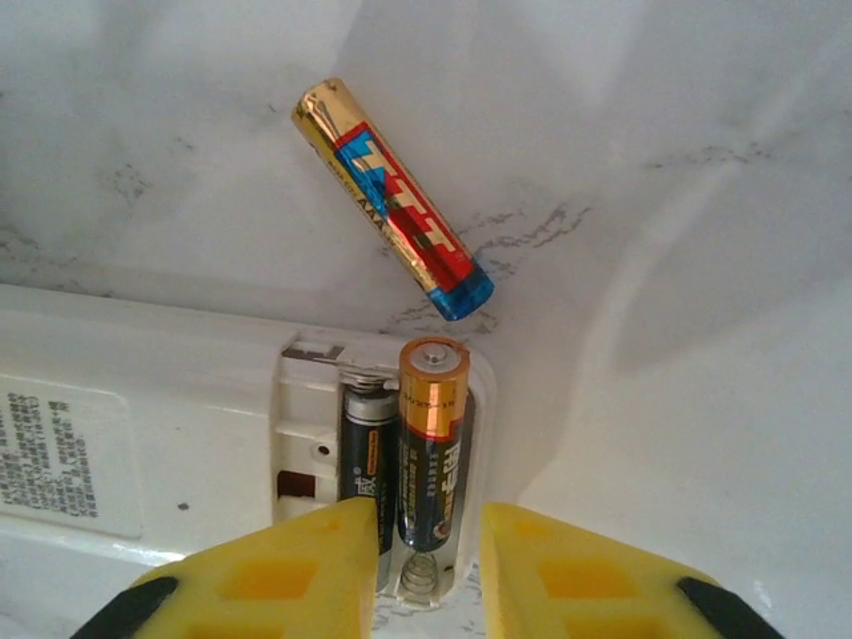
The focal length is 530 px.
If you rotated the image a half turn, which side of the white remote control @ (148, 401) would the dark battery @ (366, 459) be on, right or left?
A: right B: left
B
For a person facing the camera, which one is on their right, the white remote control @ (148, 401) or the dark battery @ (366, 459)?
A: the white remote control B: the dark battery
A
